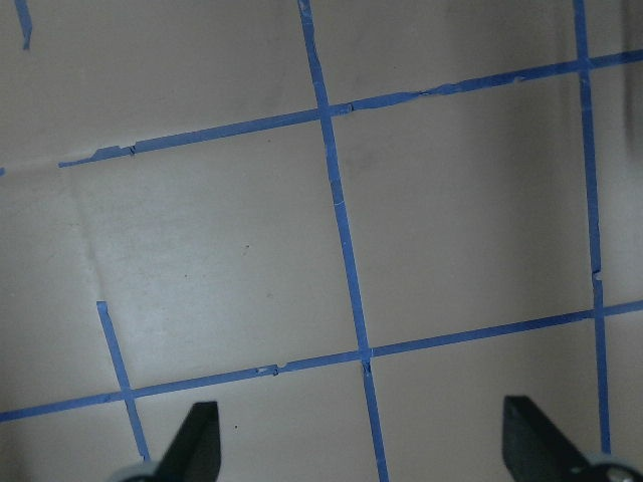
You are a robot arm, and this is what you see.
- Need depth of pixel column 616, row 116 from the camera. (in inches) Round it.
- That's 17 in.
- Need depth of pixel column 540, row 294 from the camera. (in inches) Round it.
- That's 18 in.
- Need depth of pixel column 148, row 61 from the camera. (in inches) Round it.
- That's 16 in.
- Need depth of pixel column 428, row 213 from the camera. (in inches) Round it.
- That's 17 in.
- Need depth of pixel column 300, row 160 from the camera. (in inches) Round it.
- That's 17 in.
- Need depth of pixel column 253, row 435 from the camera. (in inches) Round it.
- That's 19 in.
